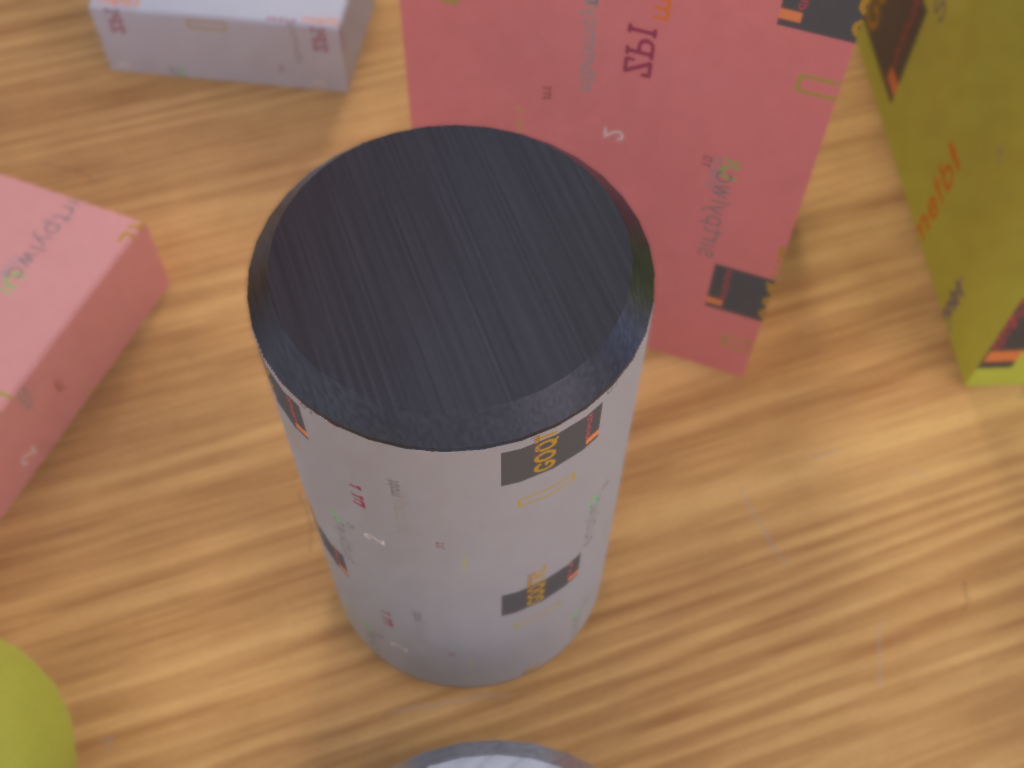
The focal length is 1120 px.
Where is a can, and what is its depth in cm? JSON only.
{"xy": [457, 387], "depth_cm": 16.4}
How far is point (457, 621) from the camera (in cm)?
22.3
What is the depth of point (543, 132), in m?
0.261
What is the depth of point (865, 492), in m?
0.292
